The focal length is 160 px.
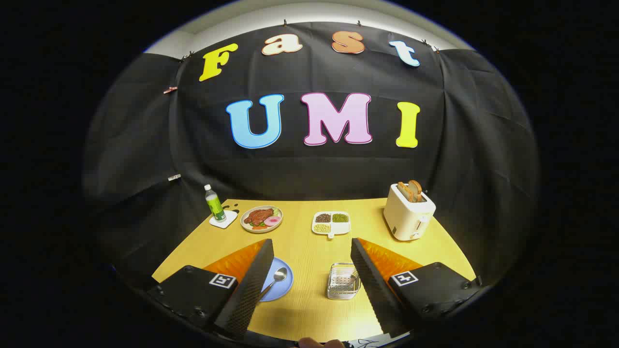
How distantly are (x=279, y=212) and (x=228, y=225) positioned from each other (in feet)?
0.88

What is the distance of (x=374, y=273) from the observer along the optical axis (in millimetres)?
82

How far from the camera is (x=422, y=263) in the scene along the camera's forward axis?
1.174ft

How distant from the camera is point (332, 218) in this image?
670 millimetres

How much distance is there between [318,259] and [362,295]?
0.21m

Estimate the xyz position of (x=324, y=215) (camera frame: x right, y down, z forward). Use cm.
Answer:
(4.9, 18.2, 70.3)

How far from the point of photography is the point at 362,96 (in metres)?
0.66

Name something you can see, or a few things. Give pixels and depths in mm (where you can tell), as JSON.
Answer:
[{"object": "blue plate", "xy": [283, 287], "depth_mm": 344}, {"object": "wire cutlery holder", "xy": [343, 281]}, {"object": "divided dish", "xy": [331, 223], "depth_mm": 636}, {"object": "green bottle", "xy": [213, 203], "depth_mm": 641}, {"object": "yellow bench", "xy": [309, 251], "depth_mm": 505}, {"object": "toaster", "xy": [408, 212], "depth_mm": 424}]

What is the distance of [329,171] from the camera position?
84.8cm

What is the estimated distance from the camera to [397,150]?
768mm

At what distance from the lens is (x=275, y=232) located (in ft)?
2.03

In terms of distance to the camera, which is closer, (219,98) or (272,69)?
(272,69)

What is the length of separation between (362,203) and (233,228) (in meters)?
0.67

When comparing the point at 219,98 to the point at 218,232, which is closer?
the point at 218,232

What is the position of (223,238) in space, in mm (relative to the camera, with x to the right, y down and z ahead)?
(-391, 286, 569)

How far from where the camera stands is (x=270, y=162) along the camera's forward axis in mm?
843

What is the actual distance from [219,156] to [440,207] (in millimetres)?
1434
